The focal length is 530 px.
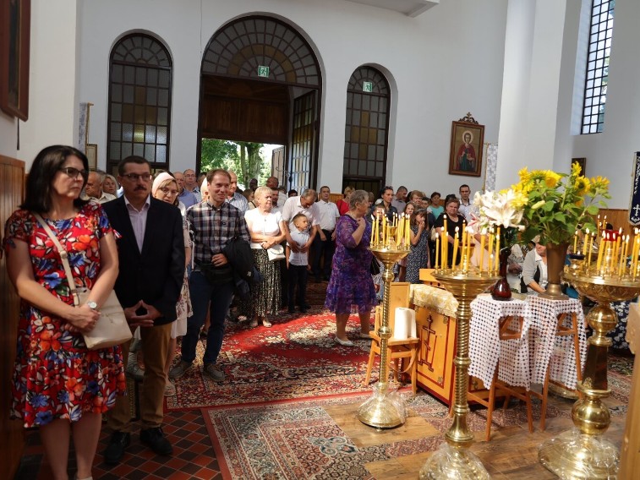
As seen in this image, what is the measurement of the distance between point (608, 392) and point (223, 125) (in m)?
13.3

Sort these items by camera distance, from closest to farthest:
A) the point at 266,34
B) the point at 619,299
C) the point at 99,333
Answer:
1. the point at 99,333
2. the point at 619,299
3. the point at 266,34

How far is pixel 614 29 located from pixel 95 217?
540 inches

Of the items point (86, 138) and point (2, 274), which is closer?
point (2, 274)

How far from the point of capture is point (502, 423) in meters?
3.74

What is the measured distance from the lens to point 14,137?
9.65 ft

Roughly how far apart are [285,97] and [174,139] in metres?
5.46

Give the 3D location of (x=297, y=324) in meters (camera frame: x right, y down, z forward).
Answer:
(-0.26, 0.98, 6.06)

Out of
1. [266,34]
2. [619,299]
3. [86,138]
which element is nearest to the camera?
[619,299]

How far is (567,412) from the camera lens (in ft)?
13.2

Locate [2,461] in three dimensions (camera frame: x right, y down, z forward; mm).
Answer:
(-1439, 1007, 2363)

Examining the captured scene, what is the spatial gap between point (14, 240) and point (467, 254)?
2011mm

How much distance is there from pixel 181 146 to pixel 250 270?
700 centimetres

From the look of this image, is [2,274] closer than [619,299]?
Yes

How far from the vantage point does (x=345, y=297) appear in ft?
16.4

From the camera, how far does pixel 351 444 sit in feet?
10.7

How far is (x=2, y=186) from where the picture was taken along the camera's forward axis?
232 cm

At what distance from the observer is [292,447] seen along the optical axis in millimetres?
3213

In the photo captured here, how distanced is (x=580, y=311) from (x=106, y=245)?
3096 millimetres

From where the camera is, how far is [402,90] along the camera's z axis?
12097 mm

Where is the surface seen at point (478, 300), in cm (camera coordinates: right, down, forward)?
(109, 42, 365)

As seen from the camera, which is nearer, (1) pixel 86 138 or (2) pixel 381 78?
(1) pixel 86 138

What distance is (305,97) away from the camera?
12699 millimetres
